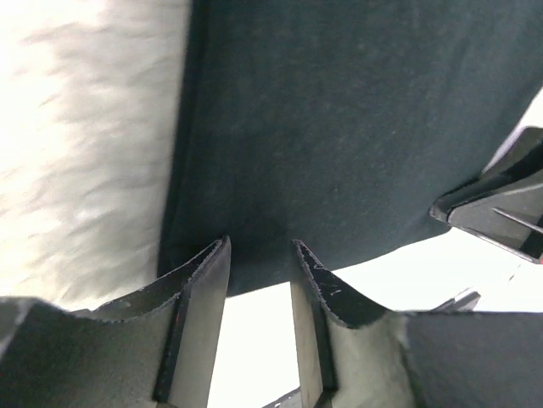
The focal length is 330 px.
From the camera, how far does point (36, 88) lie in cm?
8.7

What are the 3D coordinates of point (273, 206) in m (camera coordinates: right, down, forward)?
(0.002, 0.000, 0.159)

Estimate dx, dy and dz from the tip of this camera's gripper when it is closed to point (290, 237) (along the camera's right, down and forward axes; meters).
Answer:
(0.017, -0.001, 0.029)

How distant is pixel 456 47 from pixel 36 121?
0.621 ft

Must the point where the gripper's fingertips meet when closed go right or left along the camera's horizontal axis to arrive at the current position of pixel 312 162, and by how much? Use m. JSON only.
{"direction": "right", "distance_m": 0.026}

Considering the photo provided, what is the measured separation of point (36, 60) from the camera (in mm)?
84

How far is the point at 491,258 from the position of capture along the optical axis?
480 mm

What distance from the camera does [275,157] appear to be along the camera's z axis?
0.14m

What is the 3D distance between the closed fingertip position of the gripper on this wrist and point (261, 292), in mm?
54

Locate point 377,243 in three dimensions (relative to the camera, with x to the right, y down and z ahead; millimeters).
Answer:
(77, 27, 237)

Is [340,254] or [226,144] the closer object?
[226,144]

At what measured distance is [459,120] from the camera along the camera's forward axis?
211mm

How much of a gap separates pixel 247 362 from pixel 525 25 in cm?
27.5

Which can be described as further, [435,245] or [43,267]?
[435,245]

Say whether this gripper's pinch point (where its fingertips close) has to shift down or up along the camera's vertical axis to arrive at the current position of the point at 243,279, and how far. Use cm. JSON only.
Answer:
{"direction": "down", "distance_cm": 2.0}

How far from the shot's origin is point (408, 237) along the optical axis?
0.858 feet

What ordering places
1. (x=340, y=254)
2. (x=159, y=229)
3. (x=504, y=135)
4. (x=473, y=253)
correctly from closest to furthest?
(x=159, y=229), (x=340, y=254), (x=504, y=135), (x=473, y=253)

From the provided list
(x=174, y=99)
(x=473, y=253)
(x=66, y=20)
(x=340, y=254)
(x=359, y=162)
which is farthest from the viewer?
(x=473, y=253)

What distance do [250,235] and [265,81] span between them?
72mm

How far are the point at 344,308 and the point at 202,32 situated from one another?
91mm

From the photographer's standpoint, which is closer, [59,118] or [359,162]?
[59,118]

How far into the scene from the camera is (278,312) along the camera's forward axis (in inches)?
8.43

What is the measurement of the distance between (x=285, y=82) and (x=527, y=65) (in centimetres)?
20.5

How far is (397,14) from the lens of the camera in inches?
5.41

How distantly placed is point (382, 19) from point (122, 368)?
0.15 metres

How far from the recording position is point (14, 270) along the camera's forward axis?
107mm

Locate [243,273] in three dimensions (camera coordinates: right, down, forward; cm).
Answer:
(-1.4, 3.4, 17.0)
